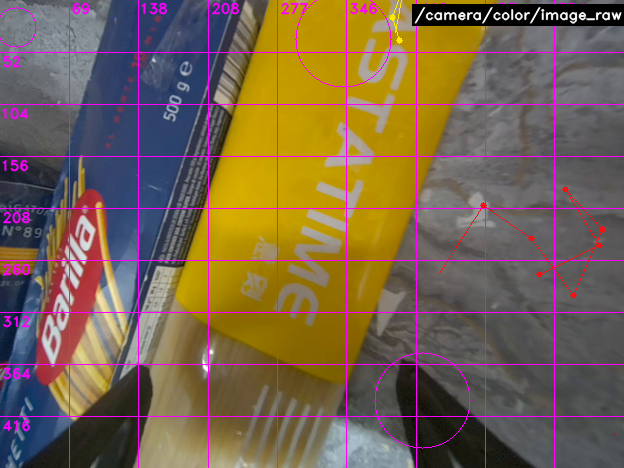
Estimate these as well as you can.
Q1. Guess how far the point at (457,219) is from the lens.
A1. 11.4 cm.

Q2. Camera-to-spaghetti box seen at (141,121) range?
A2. 9.4 cm.

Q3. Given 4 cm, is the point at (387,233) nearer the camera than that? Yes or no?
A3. No.

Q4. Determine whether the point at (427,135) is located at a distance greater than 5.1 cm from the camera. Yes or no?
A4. Yes.

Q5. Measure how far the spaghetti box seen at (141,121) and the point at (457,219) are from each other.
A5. 13.1 cm.

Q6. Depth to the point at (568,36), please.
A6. 11.1 cm.

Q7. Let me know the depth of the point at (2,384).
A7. 11.0 cm.

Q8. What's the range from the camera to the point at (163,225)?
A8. 9.9 cm.

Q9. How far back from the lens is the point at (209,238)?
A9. 10.2 cm.

